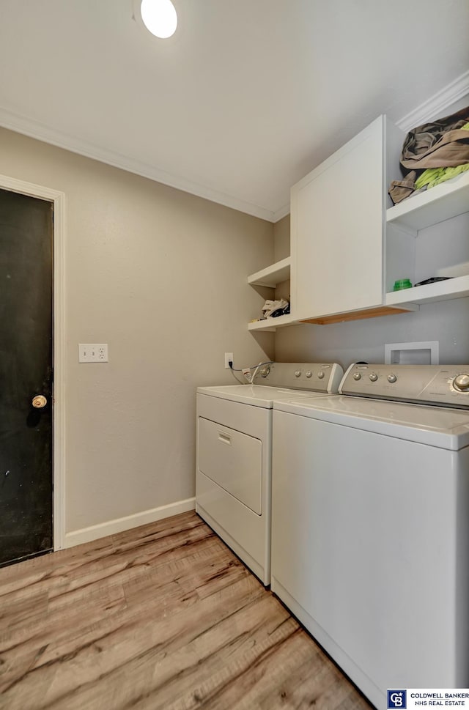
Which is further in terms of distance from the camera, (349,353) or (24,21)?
(349,353)

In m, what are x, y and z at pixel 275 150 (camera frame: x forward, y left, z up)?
(1.67, -0.25, 1.25)

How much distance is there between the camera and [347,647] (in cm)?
89

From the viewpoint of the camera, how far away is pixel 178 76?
123 cm

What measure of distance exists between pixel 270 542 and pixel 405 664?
0.59 meters

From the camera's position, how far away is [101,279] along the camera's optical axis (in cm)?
167

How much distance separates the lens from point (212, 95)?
132cm

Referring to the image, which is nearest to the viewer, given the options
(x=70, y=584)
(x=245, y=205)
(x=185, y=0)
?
(x=185, y=0)

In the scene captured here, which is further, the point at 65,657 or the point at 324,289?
the point at 324,289

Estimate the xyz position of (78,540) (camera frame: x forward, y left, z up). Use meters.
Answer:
(1.59, 0.92, -1.08)

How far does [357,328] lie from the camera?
1.73 meters

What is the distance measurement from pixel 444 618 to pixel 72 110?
8.00 feet

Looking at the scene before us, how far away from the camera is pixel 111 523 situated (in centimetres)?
169

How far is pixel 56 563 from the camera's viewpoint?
145cm

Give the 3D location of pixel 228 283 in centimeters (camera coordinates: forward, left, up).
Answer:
(216, 5, 56)

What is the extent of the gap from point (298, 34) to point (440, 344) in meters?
1.46

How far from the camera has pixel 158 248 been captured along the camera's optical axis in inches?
73.3

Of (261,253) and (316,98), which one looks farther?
(261,253)

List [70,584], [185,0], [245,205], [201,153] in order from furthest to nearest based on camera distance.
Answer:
1. [245,205]
2. [201,153]
3. [70,584]
4. [185,0]

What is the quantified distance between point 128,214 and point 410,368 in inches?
73.1

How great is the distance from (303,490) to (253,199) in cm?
208

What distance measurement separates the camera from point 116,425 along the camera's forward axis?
1.71 metres

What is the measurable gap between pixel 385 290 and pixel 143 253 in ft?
4.81
